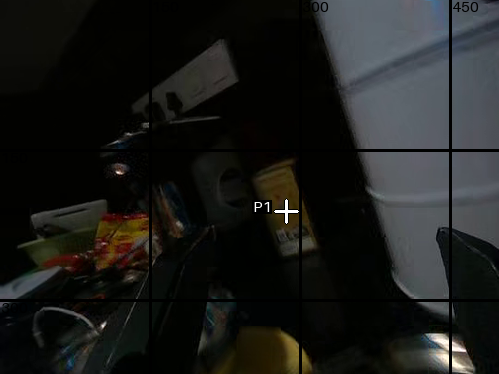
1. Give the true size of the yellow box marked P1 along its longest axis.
5.9 in
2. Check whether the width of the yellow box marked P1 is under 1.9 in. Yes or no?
no
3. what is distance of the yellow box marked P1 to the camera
23.8 in
